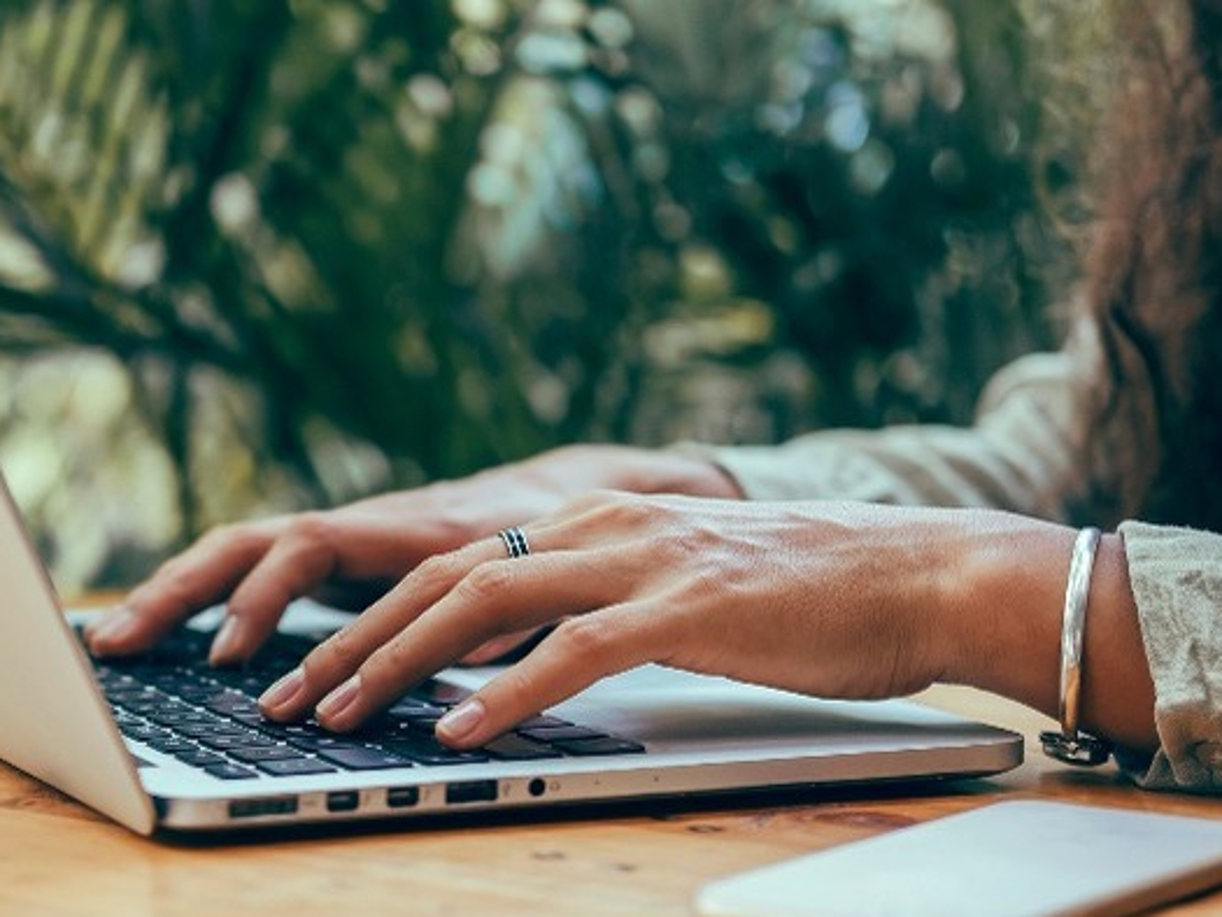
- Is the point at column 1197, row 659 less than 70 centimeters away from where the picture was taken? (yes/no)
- No.
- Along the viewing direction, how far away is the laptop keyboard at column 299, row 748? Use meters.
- Looks like 0.820 meters.
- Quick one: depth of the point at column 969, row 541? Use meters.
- Somewhere near 0.890 meters.
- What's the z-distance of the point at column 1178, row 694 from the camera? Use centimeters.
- Close to 84.2 centimeters.
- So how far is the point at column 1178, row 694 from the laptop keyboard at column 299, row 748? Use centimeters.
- Roughly 23.5 centimeters in a straight line.
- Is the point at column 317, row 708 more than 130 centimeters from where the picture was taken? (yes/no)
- No.
